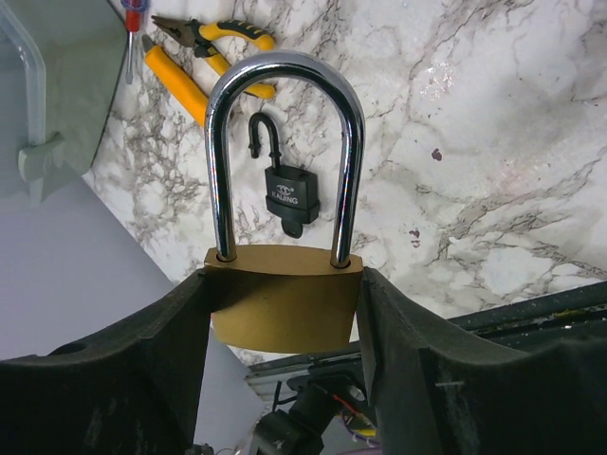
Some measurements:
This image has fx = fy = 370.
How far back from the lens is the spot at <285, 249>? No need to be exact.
about 14 centimetres
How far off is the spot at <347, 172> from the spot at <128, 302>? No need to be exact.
about 79 centimetres
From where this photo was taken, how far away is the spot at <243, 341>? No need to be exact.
about 15 centimetres
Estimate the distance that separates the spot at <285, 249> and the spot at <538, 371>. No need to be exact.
about 11 centimetres
